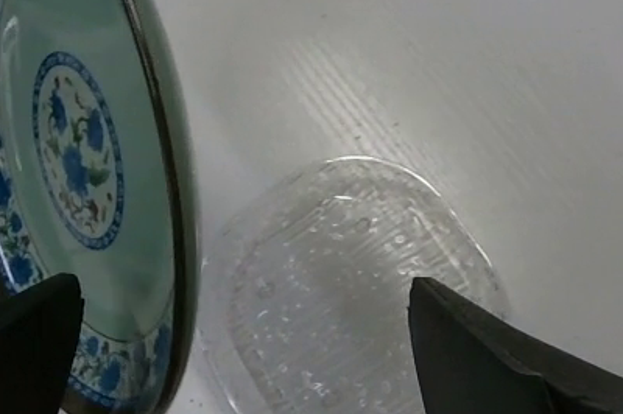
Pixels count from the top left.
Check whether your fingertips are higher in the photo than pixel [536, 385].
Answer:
Yes.
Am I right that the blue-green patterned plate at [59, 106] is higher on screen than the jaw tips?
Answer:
Yes.
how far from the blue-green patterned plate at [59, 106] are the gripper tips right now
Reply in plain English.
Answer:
From the end effector fingertips to the blue-green patterned plate at [59, 106] it is 2.8 inches.
